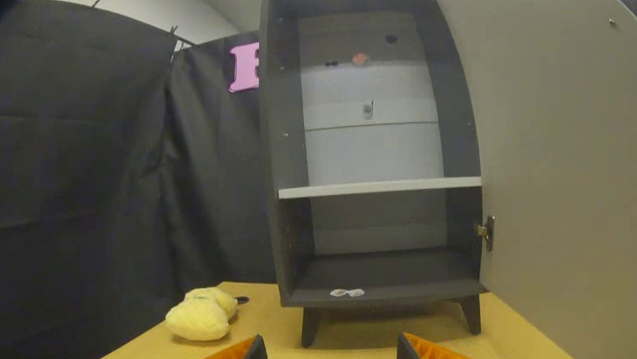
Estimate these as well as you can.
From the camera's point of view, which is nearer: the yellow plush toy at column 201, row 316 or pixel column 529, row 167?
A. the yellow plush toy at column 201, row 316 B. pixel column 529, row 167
B
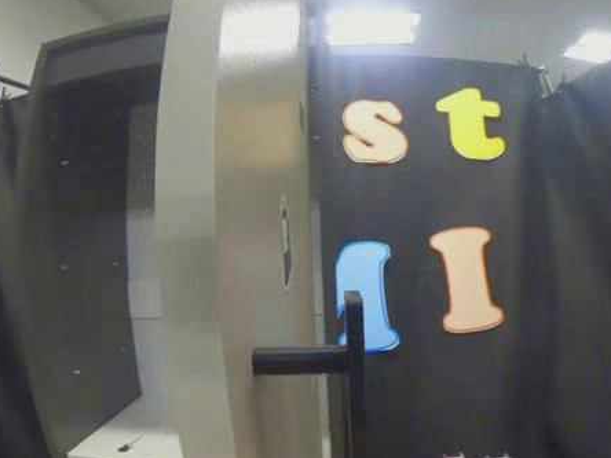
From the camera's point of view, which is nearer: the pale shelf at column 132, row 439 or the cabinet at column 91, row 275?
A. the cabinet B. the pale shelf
B
